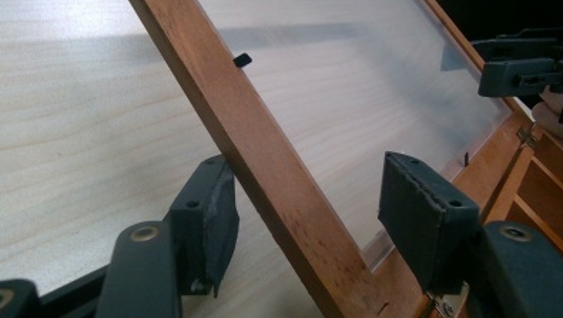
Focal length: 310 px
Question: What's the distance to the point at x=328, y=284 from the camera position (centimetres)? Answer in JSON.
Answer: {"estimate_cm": 8.3}

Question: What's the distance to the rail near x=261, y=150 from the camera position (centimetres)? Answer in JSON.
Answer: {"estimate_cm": 9.4}

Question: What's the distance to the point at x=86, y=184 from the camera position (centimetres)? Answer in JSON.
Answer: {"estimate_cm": 11.8}

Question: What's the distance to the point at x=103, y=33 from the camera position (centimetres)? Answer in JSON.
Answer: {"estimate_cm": 16.4}

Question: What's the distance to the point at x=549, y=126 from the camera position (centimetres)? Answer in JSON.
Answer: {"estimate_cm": 25.7}

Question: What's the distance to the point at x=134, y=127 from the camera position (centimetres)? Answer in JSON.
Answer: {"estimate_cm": 14.2}

